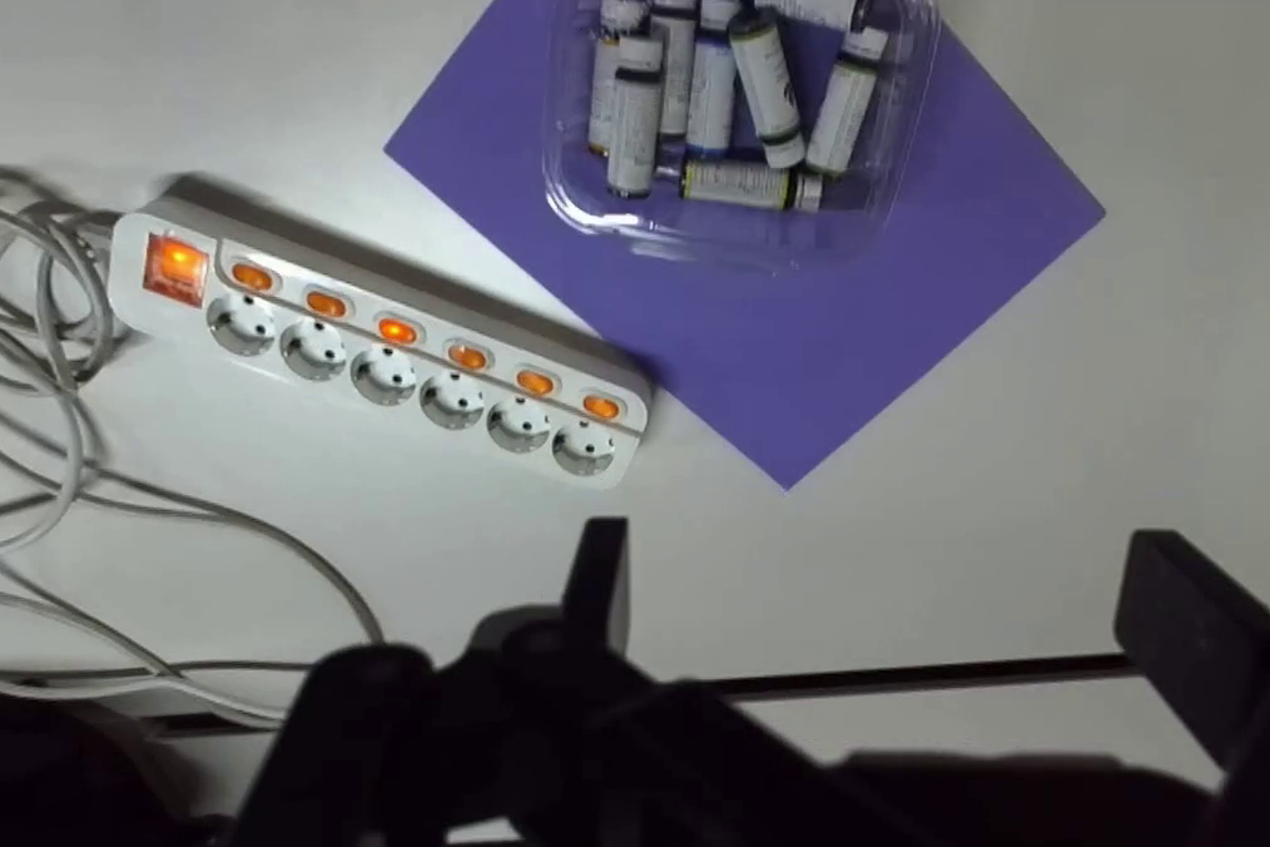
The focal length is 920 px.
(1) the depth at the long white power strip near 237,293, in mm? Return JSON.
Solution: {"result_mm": 523}
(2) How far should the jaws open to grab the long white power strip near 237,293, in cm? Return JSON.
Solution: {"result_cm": 8.4}
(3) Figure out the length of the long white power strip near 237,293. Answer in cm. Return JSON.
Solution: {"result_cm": 31.1}
